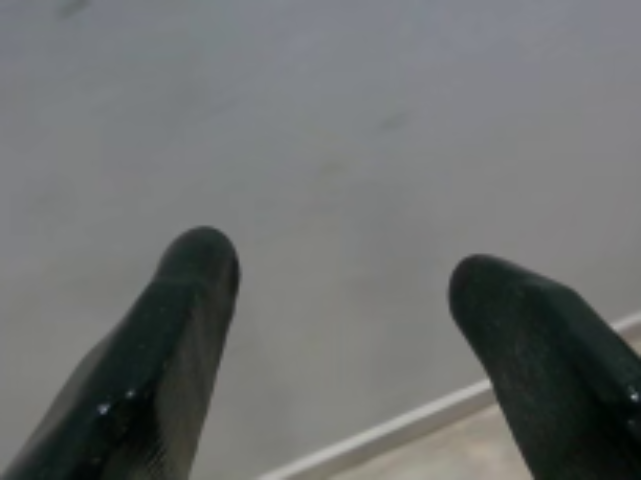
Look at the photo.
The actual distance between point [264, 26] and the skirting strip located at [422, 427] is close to 75.1 cm.
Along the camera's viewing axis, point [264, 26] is 34.3 cm out.
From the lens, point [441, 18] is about 39.3 cm away.
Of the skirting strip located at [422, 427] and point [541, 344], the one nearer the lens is point [541, 344].
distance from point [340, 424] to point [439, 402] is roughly 20.0 cm
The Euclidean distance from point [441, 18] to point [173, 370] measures 42.5 cm.
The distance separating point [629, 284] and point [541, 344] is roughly 92.7 cm.
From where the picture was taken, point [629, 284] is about 80.4 cm away.
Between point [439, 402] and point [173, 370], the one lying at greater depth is point [439, 402].
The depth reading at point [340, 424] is 72.5 cm.
